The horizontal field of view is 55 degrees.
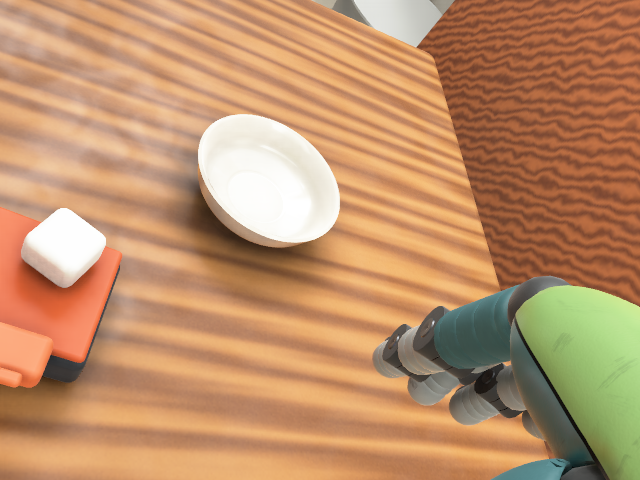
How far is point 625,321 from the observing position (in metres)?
0.109

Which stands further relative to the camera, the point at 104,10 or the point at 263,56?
the point at 263,56

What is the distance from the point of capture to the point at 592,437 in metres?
0.092

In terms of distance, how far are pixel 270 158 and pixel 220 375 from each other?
17.8cm

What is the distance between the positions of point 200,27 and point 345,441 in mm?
364

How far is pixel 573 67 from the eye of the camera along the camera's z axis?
2.682ft

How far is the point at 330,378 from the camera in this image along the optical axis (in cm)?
40.3

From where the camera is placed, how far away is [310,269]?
17.51 inches

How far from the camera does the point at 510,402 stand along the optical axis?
0.200 meters

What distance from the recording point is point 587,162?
2.506 ft

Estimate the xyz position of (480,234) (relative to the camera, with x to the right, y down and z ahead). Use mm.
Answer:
(152, -5, 578)

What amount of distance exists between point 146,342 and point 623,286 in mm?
553

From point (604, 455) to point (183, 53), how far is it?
1.562 feet

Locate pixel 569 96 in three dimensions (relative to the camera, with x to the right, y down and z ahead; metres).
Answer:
(0.333, -0.191, 0.813)

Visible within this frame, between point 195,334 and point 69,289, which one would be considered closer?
point 69,289

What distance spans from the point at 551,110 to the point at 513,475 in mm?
822

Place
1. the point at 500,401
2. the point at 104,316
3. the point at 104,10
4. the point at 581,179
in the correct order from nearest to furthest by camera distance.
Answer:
the point at 500,401 < the point at 104,316 < the point at 104,10 < the point at 581,179

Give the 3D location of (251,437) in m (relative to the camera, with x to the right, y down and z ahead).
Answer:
(-0.040, 0.114, 0.353)

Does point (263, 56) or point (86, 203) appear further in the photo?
point (263, 56)

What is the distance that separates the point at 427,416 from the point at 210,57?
0.336 m

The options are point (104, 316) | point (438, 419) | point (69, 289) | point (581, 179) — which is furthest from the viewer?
point (581, 179)

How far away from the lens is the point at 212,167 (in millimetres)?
432

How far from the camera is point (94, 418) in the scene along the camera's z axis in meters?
0.315
